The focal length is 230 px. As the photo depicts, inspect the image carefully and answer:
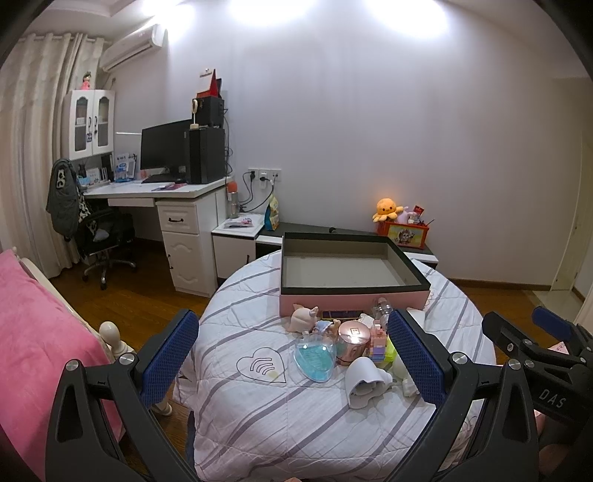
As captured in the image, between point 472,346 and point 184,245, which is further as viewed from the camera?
point 184,245

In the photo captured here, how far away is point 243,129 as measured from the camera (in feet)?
4.890

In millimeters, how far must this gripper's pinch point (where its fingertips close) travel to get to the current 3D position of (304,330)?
227

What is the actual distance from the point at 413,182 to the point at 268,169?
1.058 metres

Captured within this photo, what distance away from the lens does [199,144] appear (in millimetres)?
1246

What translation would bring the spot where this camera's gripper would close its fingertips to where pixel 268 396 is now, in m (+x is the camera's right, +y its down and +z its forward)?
(-0.028, 0.151, 0.103)

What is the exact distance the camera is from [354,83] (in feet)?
4.055

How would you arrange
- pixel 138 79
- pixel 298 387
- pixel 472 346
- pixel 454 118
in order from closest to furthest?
pixel 298 387, pixel 472 346, pixel 454 118, pixel 138 79

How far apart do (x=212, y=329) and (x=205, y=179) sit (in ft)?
4.031

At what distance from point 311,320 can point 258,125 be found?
150.4 cm

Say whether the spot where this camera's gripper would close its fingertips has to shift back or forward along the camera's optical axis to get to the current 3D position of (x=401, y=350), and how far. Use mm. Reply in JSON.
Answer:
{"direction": "back", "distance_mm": 42}

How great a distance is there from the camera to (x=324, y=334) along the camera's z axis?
0.319 m

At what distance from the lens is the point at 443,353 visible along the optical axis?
66 millimetres

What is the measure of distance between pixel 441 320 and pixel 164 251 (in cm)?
226.0

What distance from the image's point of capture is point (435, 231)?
60.20 inches

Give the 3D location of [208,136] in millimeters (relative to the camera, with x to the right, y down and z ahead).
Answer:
(-522, -677, 1267)

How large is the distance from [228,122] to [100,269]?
167.6 cm

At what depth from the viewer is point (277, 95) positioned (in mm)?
1354

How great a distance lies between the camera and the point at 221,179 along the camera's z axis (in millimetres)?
1476

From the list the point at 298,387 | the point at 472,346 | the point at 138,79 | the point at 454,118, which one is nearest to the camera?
the point at 298,387

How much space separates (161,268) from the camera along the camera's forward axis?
1.742 meters

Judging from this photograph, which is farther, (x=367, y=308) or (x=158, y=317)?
(x=158, y=317)

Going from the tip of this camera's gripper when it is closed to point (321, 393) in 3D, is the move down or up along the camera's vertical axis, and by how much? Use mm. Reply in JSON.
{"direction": "down", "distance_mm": 152}

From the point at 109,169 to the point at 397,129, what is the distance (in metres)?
2.694

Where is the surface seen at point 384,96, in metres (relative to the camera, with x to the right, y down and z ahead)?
(0.639, -1.004, 1.233)

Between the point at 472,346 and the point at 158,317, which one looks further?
the point at 158,317

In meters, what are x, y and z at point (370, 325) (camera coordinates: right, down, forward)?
(0.124, 0.128, 0.327)
